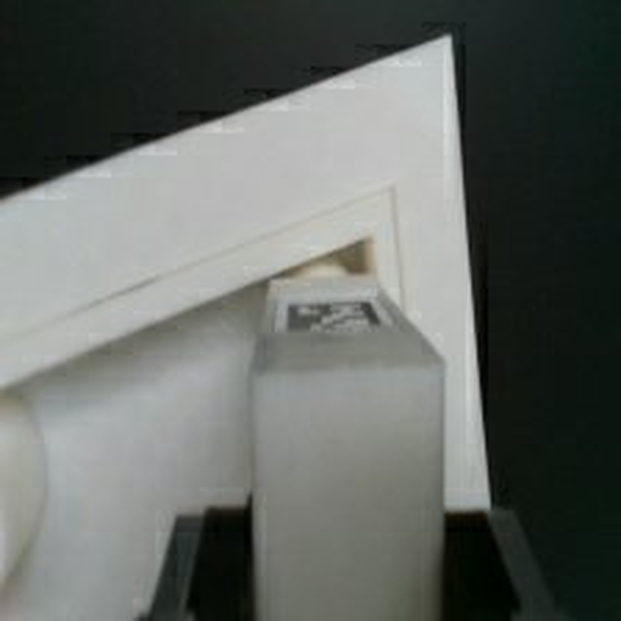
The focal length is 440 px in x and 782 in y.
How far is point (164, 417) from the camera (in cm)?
15.9
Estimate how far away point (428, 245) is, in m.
0.131
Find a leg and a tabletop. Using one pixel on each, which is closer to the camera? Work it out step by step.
Leg: at (347, 431), depth ≈ 7.0 cm
Tabletop: at (223, 250), depth ≈ 12.7 cm
Compare the depths: 7.0 < 12.7
Closer to the camera: leg
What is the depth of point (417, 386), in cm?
7.1
